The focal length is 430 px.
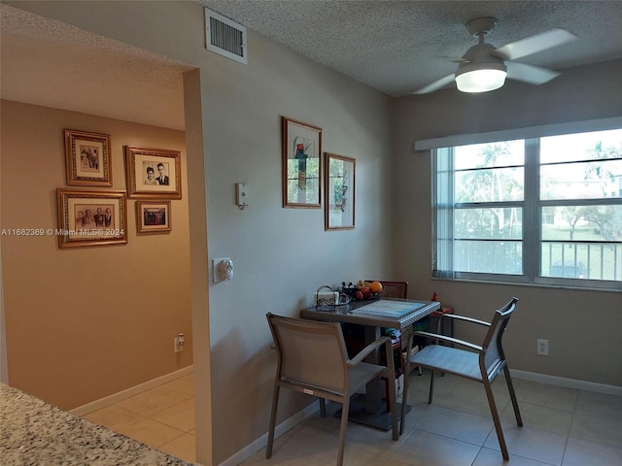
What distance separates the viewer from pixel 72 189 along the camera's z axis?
2.96 meters

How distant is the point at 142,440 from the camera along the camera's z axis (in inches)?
106

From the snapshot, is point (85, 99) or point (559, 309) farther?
point (559, 309)

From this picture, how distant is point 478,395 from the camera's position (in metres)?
3.14

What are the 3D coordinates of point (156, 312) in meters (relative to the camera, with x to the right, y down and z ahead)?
(-1.28, 0.66, 3.56)

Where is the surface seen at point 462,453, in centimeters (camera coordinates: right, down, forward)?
(85, 124, 239)

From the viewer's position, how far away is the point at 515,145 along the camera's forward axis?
11.2ft

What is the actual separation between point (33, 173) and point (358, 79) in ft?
7.89

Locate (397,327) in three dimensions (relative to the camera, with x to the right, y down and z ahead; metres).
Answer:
(0.49, 0.53, 2.40)

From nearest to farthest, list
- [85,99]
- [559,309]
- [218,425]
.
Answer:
[218,425]
[85,99]
[559,309]

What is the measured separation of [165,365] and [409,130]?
2.98 metres

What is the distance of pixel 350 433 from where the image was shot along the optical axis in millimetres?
2629

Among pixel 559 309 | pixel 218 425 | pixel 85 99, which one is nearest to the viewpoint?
pixel 218 425

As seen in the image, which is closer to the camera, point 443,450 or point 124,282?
point 443,450

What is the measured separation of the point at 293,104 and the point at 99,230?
5.55 feet

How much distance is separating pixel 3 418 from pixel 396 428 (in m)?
2.08

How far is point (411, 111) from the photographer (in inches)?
152

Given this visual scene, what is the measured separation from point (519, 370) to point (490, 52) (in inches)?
97.2

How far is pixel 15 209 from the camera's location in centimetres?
270

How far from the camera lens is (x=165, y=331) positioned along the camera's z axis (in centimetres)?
363

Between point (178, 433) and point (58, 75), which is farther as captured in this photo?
point (178, 433)

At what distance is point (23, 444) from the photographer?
2.98 ft

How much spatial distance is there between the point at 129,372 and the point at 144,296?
1.95ft
